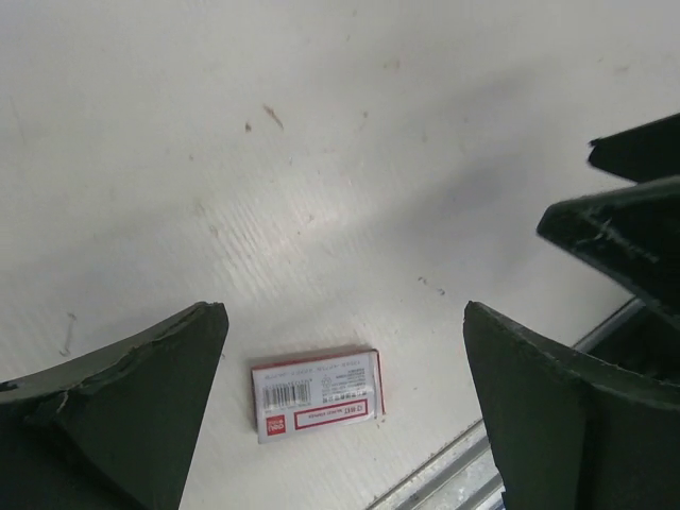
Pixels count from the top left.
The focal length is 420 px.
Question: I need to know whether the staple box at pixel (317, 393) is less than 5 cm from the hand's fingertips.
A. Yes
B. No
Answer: B

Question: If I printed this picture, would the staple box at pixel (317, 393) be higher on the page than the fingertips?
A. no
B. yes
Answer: A

